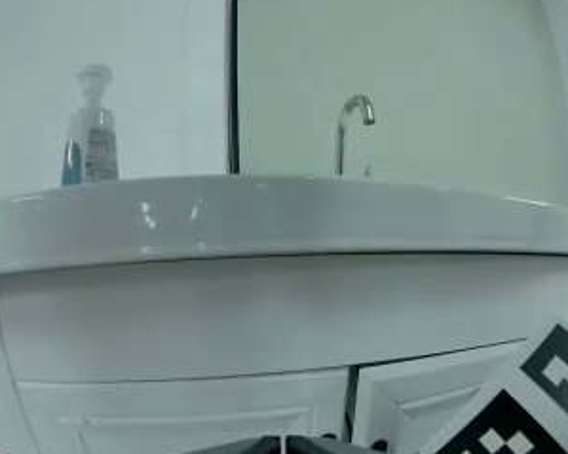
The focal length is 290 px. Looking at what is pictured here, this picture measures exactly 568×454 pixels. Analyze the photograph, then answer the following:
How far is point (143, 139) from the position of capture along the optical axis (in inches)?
25.21

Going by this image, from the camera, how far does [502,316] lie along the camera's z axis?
23.8 centimetres

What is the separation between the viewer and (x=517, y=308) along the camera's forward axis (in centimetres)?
24.2

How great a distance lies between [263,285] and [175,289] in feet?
0.203

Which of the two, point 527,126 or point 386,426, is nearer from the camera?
point 386,426

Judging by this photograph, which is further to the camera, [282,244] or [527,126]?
[527,126]

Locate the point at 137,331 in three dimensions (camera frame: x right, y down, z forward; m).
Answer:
(-0.106, 0.071, 0.182)

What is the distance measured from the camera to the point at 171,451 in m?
0.183

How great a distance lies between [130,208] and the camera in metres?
0.164

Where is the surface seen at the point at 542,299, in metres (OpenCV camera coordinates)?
(0.290, 0.063, 0.250)

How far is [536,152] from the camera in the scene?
1.013m

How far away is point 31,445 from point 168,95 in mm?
702

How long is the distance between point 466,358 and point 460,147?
0.942 meters

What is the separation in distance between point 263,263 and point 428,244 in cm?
12.1

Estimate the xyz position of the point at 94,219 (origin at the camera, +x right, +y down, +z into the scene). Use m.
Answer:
(-0.116, -0.009, 0.161)

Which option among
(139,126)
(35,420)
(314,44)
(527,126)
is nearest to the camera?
(35,420)

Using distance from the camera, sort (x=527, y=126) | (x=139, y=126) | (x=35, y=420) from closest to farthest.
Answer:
(x=35, y=420) → (x=139, y=126) → (x=527, y=126)

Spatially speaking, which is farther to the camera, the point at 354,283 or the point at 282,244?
the point at 354,283

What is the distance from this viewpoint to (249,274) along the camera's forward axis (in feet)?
0.652

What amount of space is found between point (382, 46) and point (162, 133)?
0.765 metres

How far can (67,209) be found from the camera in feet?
0.517

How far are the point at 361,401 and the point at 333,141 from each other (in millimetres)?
782

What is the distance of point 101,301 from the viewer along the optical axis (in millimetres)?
178
